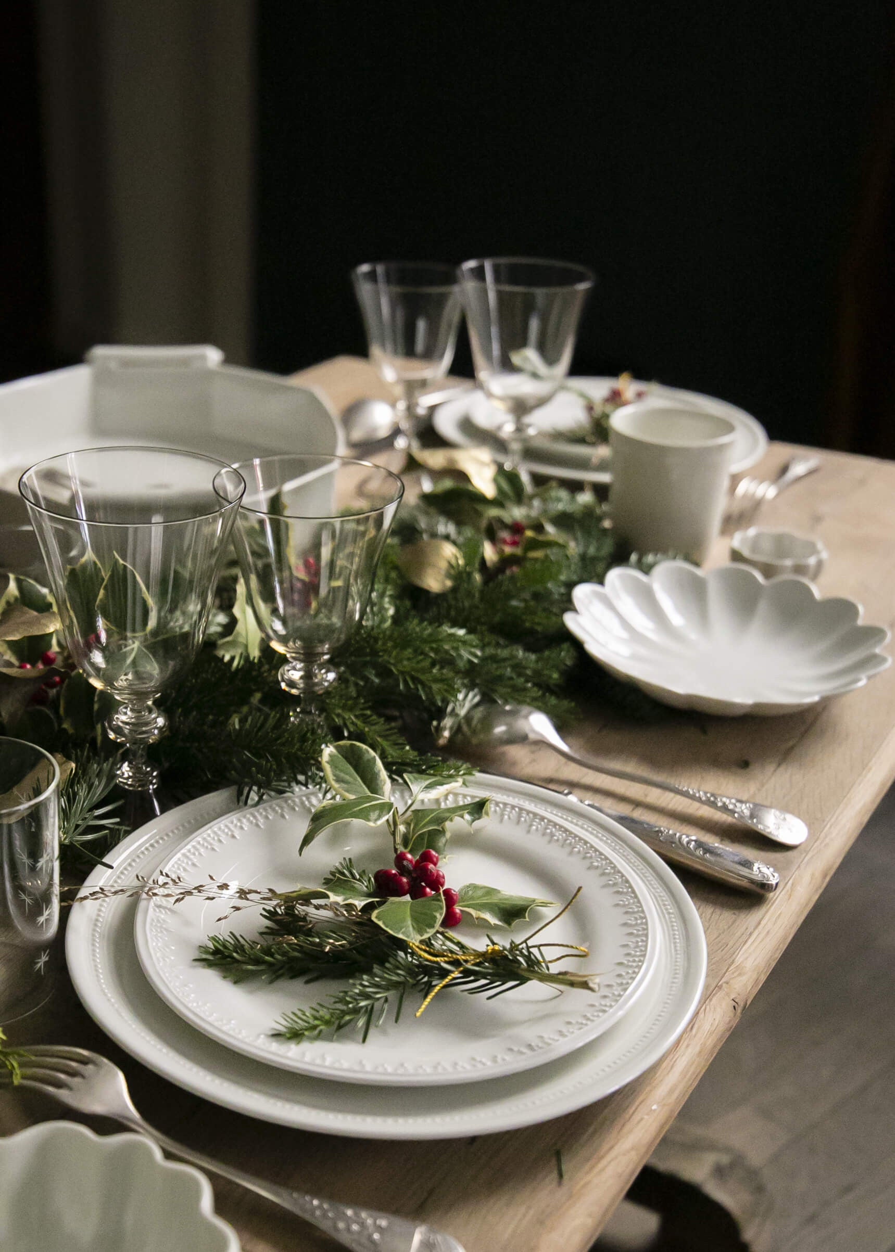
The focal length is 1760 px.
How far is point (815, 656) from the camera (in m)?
1.005
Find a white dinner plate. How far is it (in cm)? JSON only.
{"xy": [371, 1104], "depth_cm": 66.2}
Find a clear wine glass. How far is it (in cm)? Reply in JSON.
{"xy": [131, 572], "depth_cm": 76.1}
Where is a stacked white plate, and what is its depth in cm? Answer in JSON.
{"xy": [453, 1031], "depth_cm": 69.1}
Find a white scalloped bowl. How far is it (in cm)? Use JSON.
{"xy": [725, 639], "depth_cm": 102.6}
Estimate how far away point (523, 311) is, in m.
1.194
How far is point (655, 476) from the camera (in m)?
1.118
